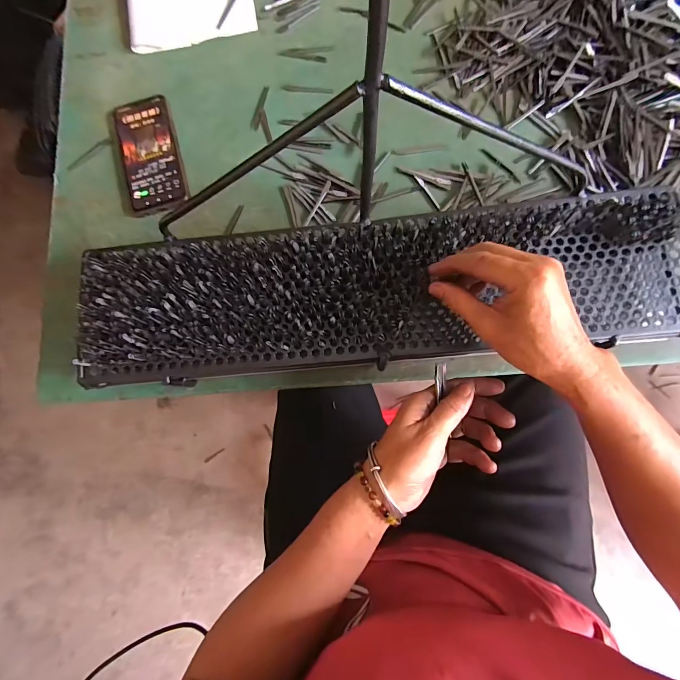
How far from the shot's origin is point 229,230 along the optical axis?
1.409 ft

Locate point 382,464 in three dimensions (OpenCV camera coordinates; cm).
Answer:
(3.2, 9.6, 26.3)

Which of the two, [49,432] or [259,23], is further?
[49,432]

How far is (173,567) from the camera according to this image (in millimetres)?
977

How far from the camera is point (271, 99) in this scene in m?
0.461

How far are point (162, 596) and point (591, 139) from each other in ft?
4.559

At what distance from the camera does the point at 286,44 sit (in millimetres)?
477

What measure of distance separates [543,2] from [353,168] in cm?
32.0

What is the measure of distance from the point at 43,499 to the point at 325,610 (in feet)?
3.857

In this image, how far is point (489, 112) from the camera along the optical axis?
1.415ft

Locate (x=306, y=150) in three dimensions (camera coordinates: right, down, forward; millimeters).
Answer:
(-44, -245, 443)

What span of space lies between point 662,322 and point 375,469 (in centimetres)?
29.9

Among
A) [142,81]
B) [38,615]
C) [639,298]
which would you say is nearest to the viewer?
[639,298]

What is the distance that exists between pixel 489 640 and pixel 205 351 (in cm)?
31.3

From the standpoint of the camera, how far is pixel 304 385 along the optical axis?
387mm

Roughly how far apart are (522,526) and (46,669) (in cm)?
142.2

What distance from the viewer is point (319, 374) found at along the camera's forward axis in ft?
1.258

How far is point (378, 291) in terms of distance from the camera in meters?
0.335

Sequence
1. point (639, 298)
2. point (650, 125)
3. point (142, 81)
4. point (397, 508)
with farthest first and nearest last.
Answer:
1. point (142, 81)
2. point (650, 125)
3. point (639, 298)
4. point (397, 508)

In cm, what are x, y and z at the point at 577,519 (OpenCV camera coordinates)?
(27.0, 20.3, 39.0)

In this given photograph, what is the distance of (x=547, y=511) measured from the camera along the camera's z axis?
0.386m

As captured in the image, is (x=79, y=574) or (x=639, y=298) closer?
(x=639, y=298)

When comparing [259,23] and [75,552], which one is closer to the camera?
[259,23]
